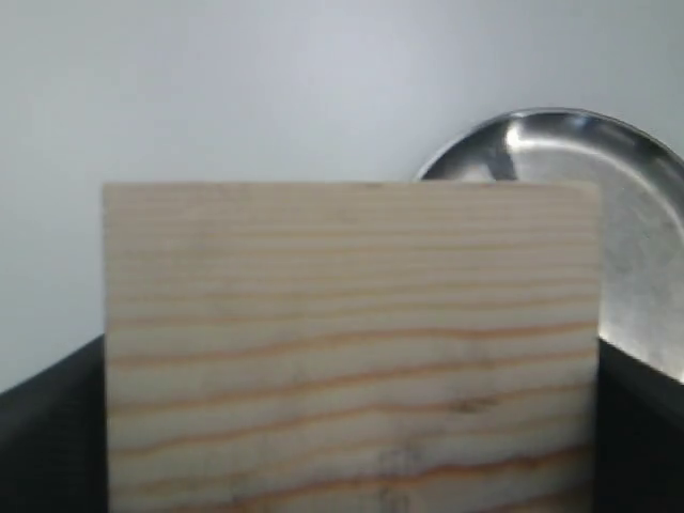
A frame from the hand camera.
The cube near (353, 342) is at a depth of 8 centimetres.
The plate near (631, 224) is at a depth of 39 centimetres.
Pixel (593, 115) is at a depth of 40 centimetres.
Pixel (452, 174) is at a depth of 38 centimetres.
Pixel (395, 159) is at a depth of 38 centimetres.
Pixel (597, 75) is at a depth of 42 centimetres.
